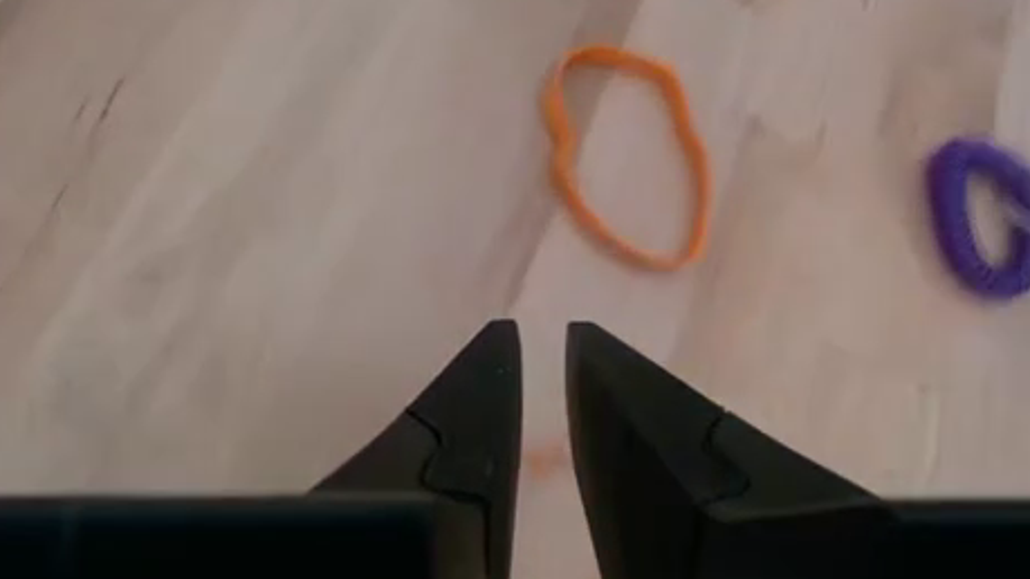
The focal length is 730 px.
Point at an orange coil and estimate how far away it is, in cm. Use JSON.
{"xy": [604, 57], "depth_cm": 20.9}
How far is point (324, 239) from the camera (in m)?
0.174
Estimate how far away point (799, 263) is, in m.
0.216
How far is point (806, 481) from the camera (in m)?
0.060
